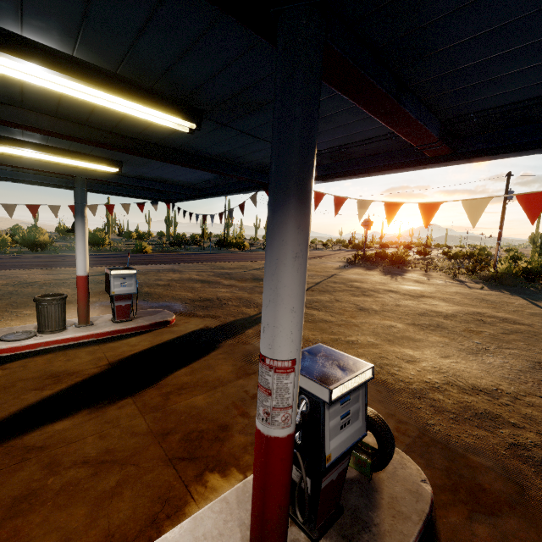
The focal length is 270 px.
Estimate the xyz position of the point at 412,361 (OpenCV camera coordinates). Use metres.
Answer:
(3.51, 2.24, 6.74)

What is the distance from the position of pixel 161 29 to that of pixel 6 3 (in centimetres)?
99

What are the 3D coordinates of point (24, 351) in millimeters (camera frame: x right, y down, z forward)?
(-5518, 1795, 6078)

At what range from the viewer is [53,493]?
9.61 feet

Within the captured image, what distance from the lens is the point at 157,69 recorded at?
2.46m

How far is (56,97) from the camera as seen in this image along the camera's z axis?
10.2ft

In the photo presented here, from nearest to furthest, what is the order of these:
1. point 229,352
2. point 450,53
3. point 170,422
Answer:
point 450,53 < point 170,422 < point 229,352

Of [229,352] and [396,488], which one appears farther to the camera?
[229,352]

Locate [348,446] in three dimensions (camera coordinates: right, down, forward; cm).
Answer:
(68, 155, 238)

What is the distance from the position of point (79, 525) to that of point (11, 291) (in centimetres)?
1113

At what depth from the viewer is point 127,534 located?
255cm

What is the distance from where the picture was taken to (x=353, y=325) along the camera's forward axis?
923 cm

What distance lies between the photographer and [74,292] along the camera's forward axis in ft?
35.8

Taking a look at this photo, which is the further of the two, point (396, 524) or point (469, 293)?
point (469, 293)

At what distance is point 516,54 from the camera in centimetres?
202

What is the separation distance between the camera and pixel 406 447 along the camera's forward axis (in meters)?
3.86

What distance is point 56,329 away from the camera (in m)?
6.68

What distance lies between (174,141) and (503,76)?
4134 mm

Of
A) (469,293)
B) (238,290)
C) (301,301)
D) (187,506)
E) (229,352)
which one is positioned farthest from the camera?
(469,293)

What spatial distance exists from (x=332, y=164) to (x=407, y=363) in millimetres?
5006

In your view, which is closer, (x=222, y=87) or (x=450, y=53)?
(x=450, y=53)

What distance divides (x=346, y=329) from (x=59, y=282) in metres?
12.5

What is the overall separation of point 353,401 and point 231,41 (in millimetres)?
3131
